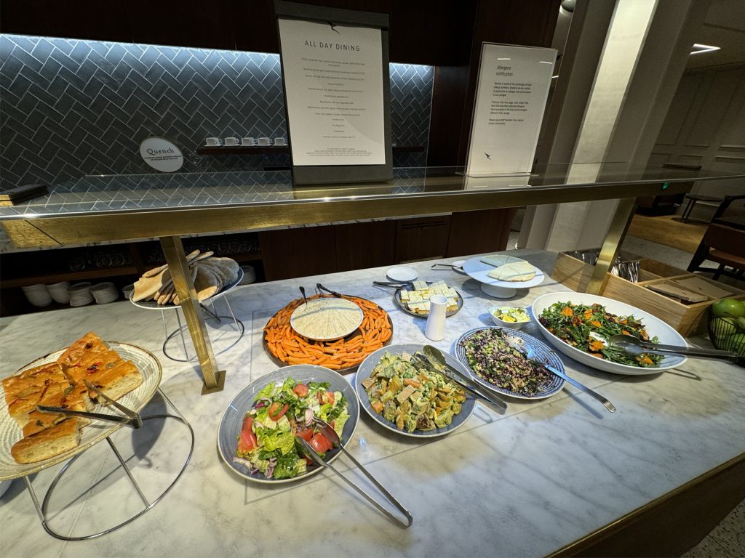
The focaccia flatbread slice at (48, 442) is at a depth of 59.4 centimeters.
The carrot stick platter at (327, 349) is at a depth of 97.1 centimeters.
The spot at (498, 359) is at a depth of 94.9 centimeters.
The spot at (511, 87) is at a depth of 85.1 centimeters.
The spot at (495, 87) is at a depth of 84.3 centimeters.
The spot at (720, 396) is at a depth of 90.8 centimeters.
